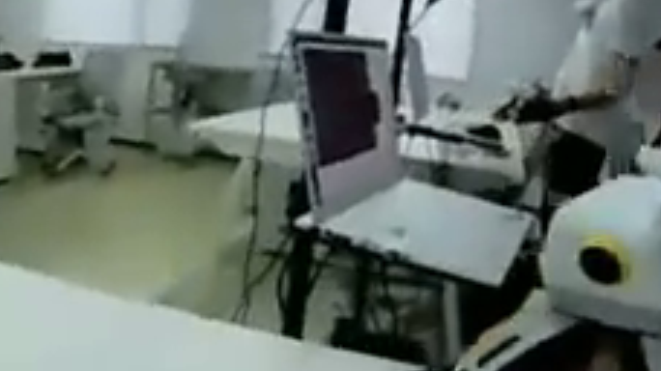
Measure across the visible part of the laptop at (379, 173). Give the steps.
Real span ≈ 34.2 cm
Edge pixels: (296, 74), (471, 283)
Span in the image = √((471 - 296)² + (283 - 74)²) = 273 px
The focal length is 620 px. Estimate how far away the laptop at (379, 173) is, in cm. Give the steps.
Distance = focal length · real span / span in the image = 620 · 34.2 / 273 = 77.7 cm
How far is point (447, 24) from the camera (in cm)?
447.1
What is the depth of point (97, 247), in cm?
304.3
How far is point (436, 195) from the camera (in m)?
1.018
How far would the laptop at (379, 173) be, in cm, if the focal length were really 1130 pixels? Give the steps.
Distance = focal length · real span / span in the image = 1130 · 34.2 / 273 = 141.6 cm
